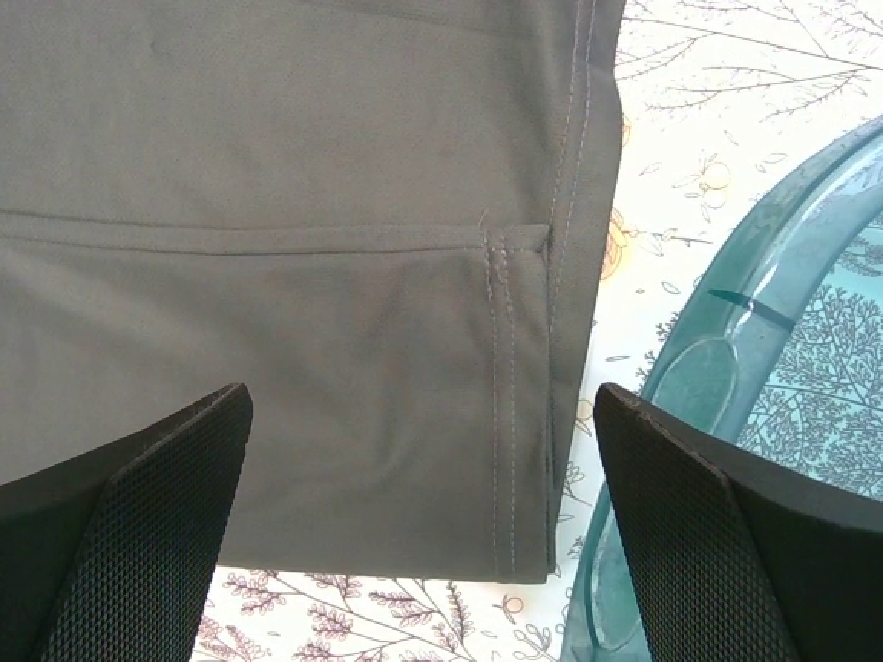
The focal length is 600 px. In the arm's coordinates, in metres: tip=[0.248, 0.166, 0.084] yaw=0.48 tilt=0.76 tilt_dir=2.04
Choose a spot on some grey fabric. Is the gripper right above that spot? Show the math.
Grey fabric: at (311, 175)
Where the gripper would land: (420, 350)
Offset right in the picture ~ -0.037 m
Offset up in the picture ~ 0.062 m
Picture right, in the arm's axes = (cos(yaw), sin(yaw)) = (cos(0.48), sin(0.48)) = (0.887, 0.462)
Picture up, in the arm's axes = (-sin(yaw), cos(yaw)) = (-0.462, 0.887)
Move = offset right * picture right + offset up * picture up = -0.037 * (0.887, 0.462) + 0.062 * (-0.462, 0.887) = (-0.061, 0.038) m
New position = tip + move = (0.248, 0.166) + (-0.061, 0.038) = (0.187, 0.204) m
Distance to move = sqrt((-0.061)**2 + 0.038**2) = 0.072 m
Lined up (within 0.02 m)? 0.072 >= 0.02, so no
